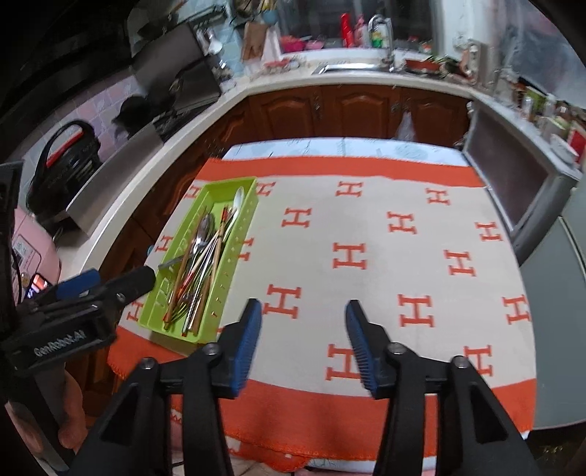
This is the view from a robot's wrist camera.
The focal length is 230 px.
> How far is the spot at pixel column 422, row 87 from where the picture was taken?
From the lens, the spot at pixel column 422, row 87 is about 700 mm away.
> What distance separates the cloth at column 366, row 227 from the camera?
From where the picture was taken, the cloth at column 366, row 227 is about 346 mm away.
> How far away from the viewer does the spot at pixel column 253, row 324 sit?
Looking through the camera, the spot at pixel column 253, row 324 is about 101 mm away.
> The spot at pixel column 388, row 198 nearer to the lens than the spot at pixel column 276, row 62? Write 1 for yes and 0 for no.
1
> I'm wondering how far the cloth at column 366, row 227 is from the spot at pixel column 422, row 87.
Straight-line distance, the spot at pixel column 422, row 87 to the cloth at column 366, row 227: 892 mm.
